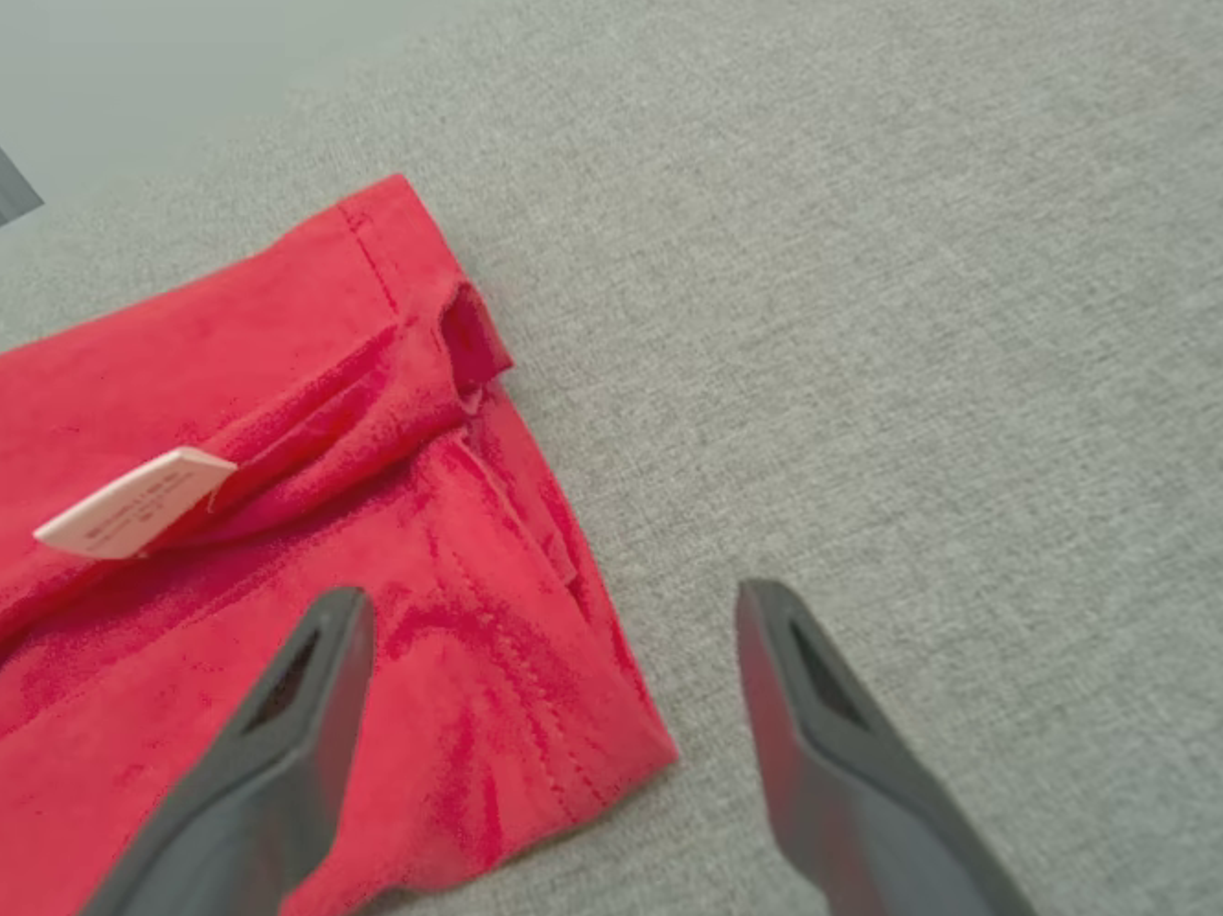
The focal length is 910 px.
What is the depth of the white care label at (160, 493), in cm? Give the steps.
True size ≈ 3.1 cm
Endpoints: (68, 551), (218, 458)
Apparent size = sqrt((218 - 68)^2 + (551 - 458)^2) = 176 px
Depth = focal length * true size / apparent size = 910 * 3.1 / 176 = 16.0 cm
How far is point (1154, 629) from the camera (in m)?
0.127
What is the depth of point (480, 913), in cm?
13.3
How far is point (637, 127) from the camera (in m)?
0.244
